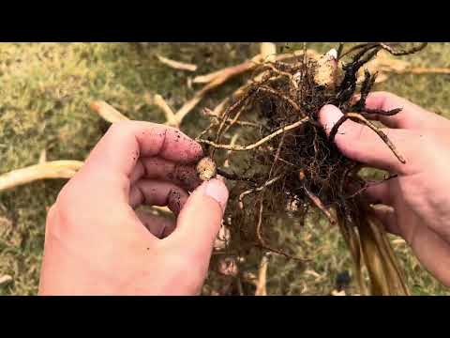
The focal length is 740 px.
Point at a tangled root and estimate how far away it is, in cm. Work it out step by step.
Location: (304, 155)
Edge pixels: (277, 63), (362, 288)
Size in pixels = √((362 − 277)² + (288 − 63)²) = 241 px
Actual size ≈ 17.0 cm
Distance = focal length × actual size / size in pixels = 740 × 17.0 / 241 = 52.2 cm
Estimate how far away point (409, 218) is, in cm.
55.8
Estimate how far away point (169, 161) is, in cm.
53.4
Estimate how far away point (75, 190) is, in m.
0.46
